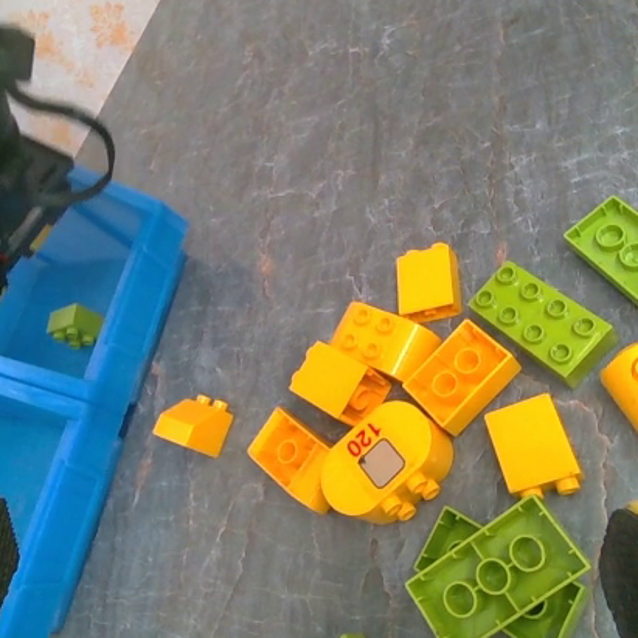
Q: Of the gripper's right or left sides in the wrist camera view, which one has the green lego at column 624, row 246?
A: right
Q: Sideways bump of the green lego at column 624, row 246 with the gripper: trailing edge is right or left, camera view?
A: left
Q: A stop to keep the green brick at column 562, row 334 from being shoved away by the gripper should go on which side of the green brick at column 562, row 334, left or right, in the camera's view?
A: right
